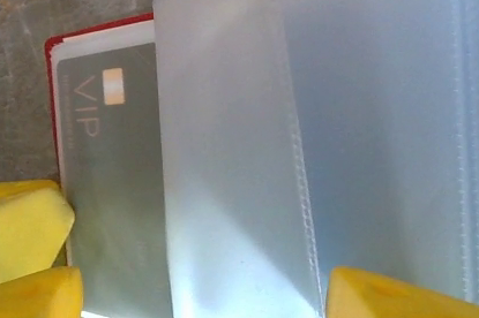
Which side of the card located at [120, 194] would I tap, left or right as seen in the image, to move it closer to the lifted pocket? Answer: Left.
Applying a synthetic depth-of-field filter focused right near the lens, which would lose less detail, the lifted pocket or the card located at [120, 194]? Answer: The lifted pocket.
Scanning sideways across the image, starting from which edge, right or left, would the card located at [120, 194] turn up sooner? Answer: Left.
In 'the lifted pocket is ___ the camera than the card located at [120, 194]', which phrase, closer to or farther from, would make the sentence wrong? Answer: Farther from.
